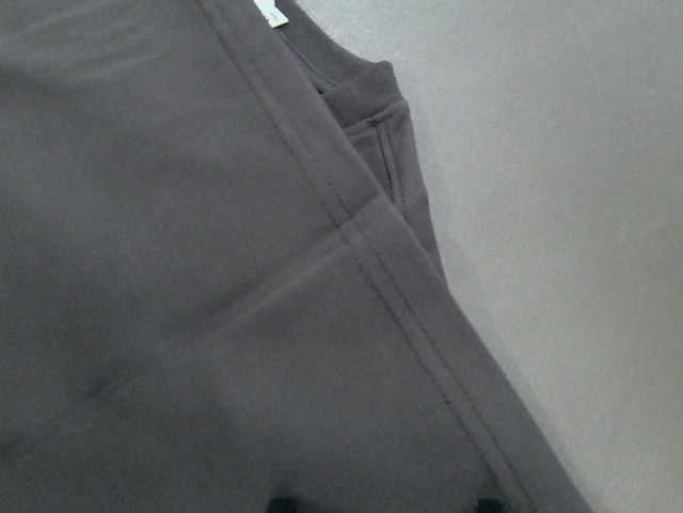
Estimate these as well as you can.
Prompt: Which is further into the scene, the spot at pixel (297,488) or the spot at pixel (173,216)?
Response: spot at pixel (173,216)

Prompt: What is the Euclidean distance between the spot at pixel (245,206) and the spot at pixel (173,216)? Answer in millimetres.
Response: 27

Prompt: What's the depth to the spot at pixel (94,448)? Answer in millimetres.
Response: 161

